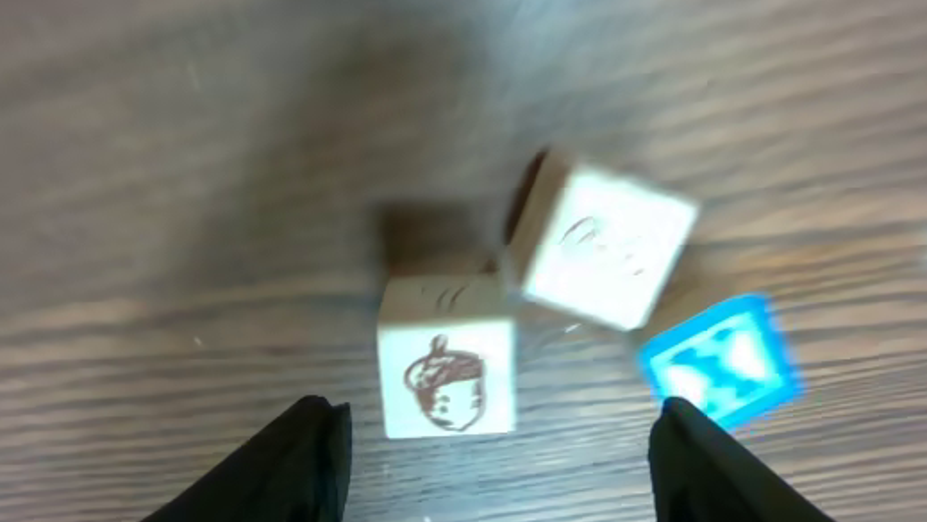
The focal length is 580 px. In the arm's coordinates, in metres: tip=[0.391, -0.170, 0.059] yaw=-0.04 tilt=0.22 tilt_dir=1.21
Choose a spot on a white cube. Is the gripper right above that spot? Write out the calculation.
White cube: pixel (445, 313)
Spot straight below the gripper: (464, 331)
Offset right in the picture ≈ -0.004 m
Offset up in the picture ≈ 0.002 m
Picture right, in the arm's axes = (cos(yaw), sin(yaw)) = (cos(-0.04), sin(-0.04)) = (0.999, -0.040)
Picture up, in the arm's axes = (-sin(yaw), cos(yaw)) = (0.040, 0.999)
Move = offset right * picture right + offset up * picture up = -0.004 * (0.999, -0.040) + 0.002 * (0.040, 0.999) = (-0.004, 0.002) m
Goal = tip + move = (0.391, -0.170) + (-0.004, 0.002) = (0.387, -0.168) m
Length of the move = sqrt((-0.004)^2 + 0.002^2) = 0.004 m
Lined up (within 0.02 m)? 0.004 < 0.02, so yes
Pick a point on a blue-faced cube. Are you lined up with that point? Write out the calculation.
Blue-faced cube: pixel (715, 363)
Spot straight below the gripper: (464, 331)
Offset right in the picture ≈ 0.058 m
Offset up in the picture ≈ -0.008 m
Picture right, in the arm's axes = (cos(yaw), sin(yaw)) = (cos(-0.04), sin(-0.04)) = (0.999, -0.040)
Picture up, in the arm's axes = (-sin(yaw), cos(yaw)) = (0.040, 0.999)
Move = offset right * picture right + offset up * picture up = 0.058 * (0.999, -0.040) + (-0.008) * (0.040, 0.999) = (0.058, -0.010) m
Goal = tip + move = (0.391, -0.170) + (0.058, -0.010) = (0.449, -0.180) m
Length of the move = sqrt(0.058^2 + (-0.010)^2) = 0.059 m
Lined up (within 0.02 m)? 0.059 >= 0.02, so no
